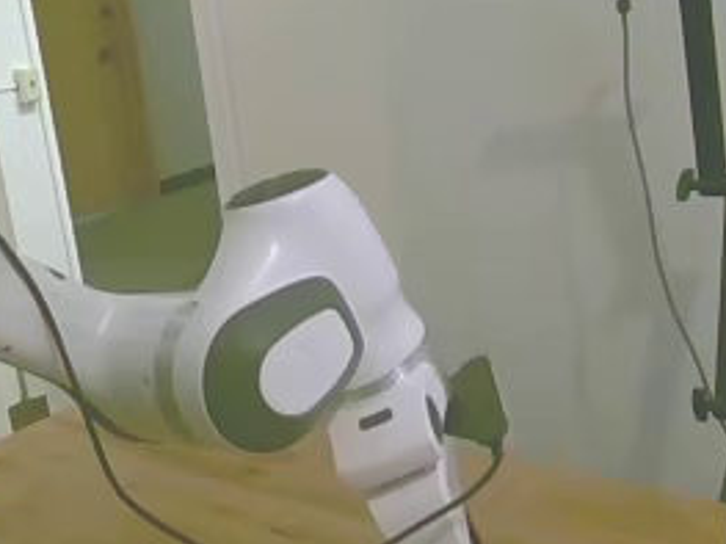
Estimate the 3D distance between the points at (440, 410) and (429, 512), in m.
0.068
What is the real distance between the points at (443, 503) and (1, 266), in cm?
28.9
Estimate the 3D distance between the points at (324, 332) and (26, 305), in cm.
17.3
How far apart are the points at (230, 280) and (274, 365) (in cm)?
5.8
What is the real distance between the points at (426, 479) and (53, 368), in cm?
23.0
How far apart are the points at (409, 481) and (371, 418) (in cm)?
4.5
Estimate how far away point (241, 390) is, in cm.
58.3
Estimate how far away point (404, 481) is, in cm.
64.2
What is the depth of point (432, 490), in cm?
63.5
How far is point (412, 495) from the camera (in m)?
0.637
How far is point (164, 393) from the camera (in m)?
0.613
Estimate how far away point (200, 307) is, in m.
0.613
